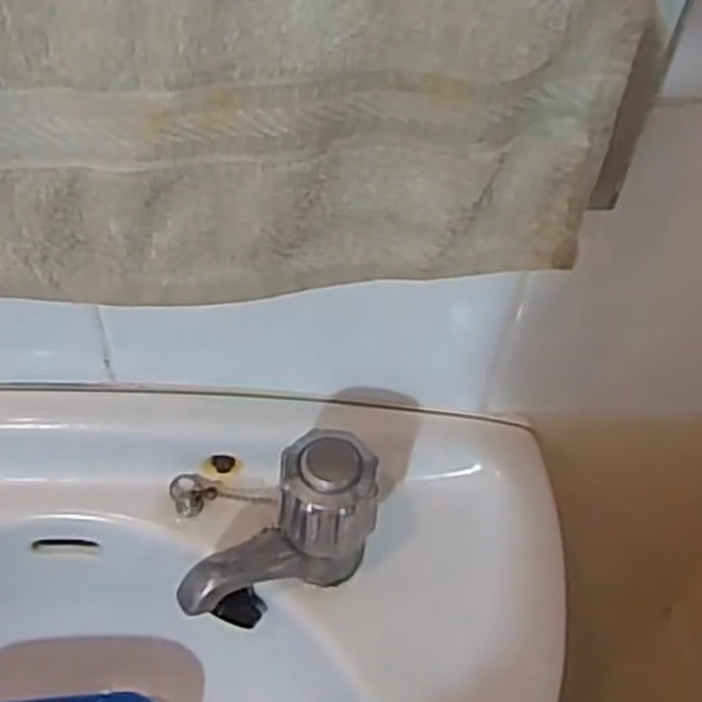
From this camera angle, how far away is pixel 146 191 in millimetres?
297

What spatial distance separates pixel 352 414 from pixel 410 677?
13.9 centimetres

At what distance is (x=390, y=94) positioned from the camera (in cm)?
28.1

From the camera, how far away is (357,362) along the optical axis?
46.0 centimetres

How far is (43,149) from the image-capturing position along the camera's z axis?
0.287m

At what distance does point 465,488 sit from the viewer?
0.462m

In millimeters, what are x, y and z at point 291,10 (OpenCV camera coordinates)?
(-17, -97, 251)

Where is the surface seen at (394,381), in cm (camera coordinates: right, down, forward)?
(2.3, 1.6, 46.6)

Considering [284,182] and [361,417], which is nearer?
[284,182]

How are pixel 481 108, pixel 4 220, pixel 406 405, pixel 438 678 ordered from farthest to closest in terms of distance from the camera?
pixel 406 405
pixel 438 678
pixel 4 220
pixel 481 108

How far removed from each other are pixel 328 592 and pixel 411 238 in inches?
8.15

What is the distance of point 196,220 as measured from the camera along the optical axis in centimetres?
30.9

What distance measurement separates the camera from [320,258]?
32.8cm

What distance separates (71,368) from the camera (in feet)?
1.461

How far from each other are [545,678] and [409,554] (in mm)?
87

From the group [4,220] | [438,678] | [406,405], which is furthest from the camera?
[406,405]

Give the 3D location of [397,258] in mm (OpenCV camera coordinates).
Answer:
(17, -35, 330)

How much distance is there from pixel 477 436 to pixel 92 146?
266mm

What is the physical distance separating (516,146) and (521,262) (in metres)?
0.049

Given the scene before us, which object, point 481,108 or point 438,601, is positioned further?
point 438,601

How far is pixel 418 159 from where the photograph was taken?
29.8cm

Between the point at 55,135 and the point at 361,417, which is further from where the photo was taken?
the point at 361,417

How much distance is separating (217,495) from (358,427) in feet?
0.279
